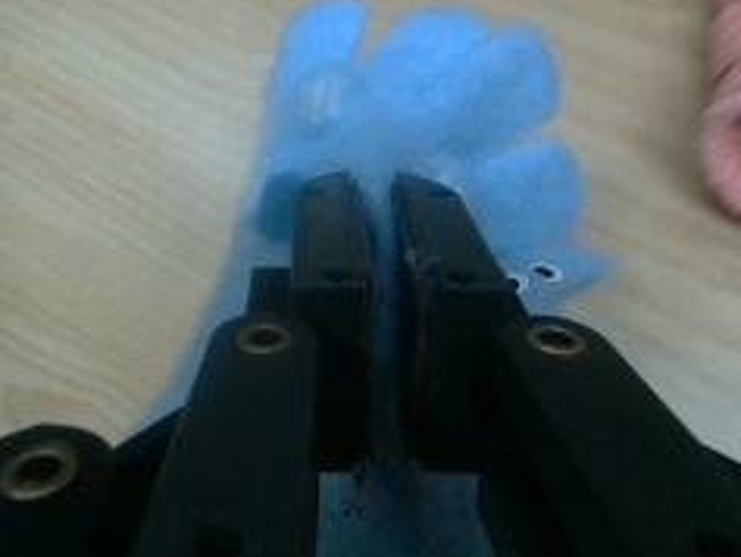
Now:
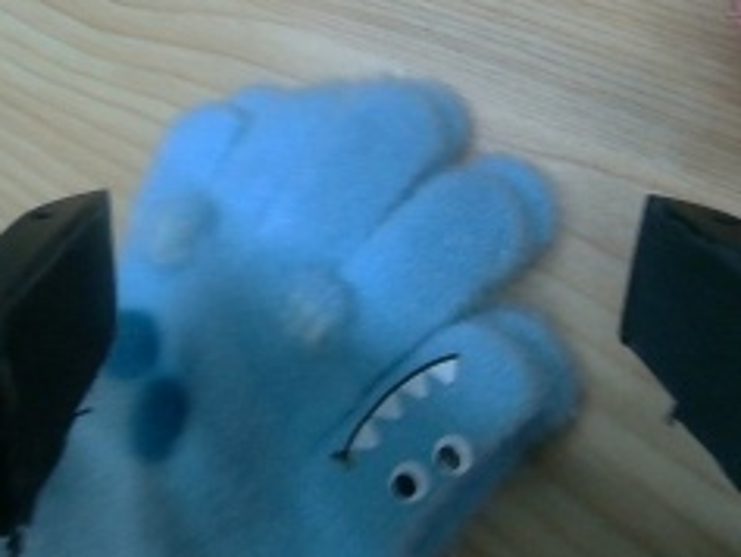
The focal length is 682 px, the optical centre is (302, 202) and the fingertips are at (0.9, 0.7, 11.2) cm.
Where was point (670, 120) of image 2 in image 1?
[644, 202]
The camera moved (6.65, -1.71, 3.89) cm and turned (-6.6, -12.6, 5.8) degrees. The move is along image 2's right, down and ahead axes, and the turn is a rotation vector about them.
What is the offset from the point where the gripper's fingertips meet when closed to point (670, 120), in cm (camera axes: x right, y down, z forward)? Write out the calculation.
In image 1: (644, 202)
Lens distortion: small
With the camera's turn undone = (644, 202) rotated by (6.6, 12.6, -5.8) degrees = (857, 68)
Disparity in x = 857 - 670 = 187 px
Pixels from centre = 857 - 302 = 555 px
Depth = (focal length × move right - pixels from centre × move ahead) / disparity = (682 × 6.65 - 555 × 3.89) / 187 = (4535.3 - 2158.95) / 187 = 2376.35 / 187 = 12.7 cm
Right of the camera = (x - centre x) × depth / focal length = (670 - 302) × 12.7 / 682 = 6.9 cm
Down from the camera = (y - centre y) × depth / focal length = (120 - 202) × 12.7 / 682 = -1.5 cm
From the fingertips = (right, down, depth) - fingertips = (6.9, -1.5, 12.7) - (0.9, 0.7, 11.2) = (6.0, -2.2, 1.5) cm
Between the fingers? no
